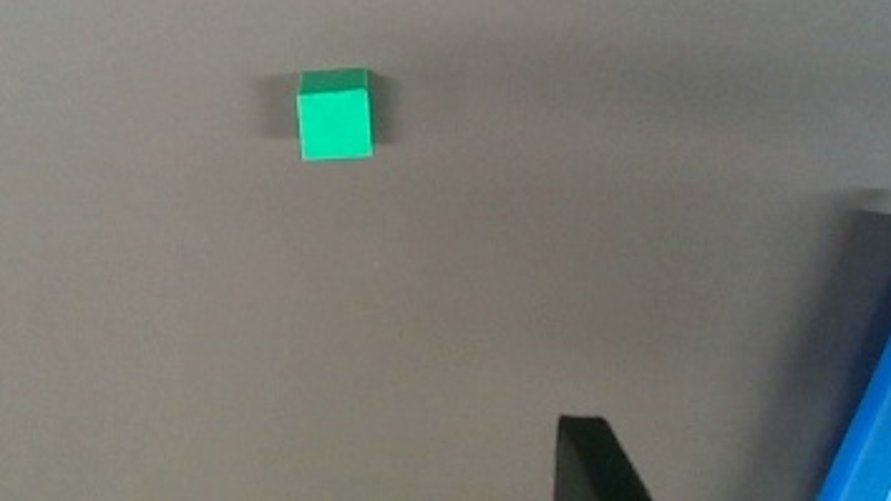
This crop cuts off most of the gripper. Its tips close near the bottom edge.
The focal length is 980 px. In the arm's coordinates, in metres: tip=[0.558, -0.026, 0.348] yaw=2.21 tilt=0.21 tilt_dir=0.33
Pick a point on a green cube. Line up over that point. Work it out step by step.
Green cube: pixel (333, 99)
Spot straight below the gripper: (354, 36)
Gap right in the image ~ -0.010 m
Gap up in the image ~ -0.025 m
Image right, in the arm's axes = (cos(yaw), sin(yaw)) = (cos(2.21), sin(2.21)) = (-0.597, 0.803)
Image up, in the arm's axes = (-sin(yaw), cos(yaw)) = (-0.803, -0.597)
Move = gap right * image right + gap up * image up = -0.010 * (-0.597, 0.803) + (-0.025) * (-0.803, -0.597) = (0.026, 0.007) m
Goal = tip + move = (0.558, -0.026) + (0.026, 0.007) = (0.584, -0.019) m
Distance to move = sqrt(0.026**2 + 0.007**2) = 0.027 m
Lined up before the move (within 0.02 m)? 0.027 >= 0.02, so no
